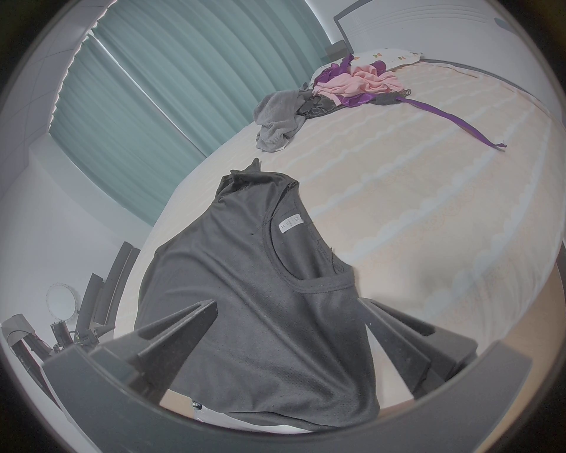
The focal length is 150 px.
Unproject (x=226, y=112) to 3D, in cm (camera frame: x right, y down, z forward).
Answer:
(-55.0, -110.7, 122.6)

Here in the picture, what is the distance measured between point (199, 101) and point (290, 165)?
1.558 m

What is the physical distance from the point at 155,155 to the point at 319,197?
208.5 centimetres

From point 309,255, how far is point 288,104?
0.452m

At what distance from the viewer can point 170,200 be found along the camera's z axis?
1.091m

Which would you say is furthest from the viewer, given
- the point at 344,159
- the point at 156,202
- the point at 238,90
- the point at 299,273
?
the point at 156,202

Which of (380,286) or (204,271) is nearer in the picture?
(380,286)

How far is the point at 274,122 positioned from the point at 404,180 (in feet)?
1.083

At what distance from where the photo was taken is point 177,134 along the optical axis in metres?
1.270

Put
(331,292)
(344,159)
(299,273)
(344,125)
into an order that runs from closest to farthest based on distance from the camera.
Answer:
(331,292), (299,273), (344,159), (344,125)

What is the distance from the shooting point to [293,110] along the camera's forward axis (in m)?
0.398

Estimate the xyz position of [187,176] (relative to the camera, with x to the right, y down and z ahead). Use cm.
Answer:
(-91.9, -48.3, 129.2)

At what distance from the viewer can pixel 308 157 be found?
0.931ft

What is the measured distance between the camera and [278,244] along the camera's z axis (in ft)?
0.649

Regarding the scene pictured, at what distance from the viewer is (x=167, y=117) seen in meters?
1.112

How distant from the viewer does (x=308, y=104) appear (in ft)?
1.324

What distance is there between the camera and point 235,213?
11.53 inches

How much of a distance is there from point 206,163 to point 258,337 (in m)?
1.198

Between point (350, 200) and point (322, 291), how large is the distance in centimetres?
11.3

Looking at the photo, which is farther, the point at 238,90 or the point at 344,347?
the point at 238,90

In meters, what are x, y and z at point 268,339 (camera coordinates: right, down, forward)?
(-0.015, 0.112, 0.131)

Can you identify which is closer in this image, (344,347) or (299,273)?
(344,347)

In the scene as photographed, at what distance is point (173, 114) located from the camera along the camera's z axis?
1107 millimetres
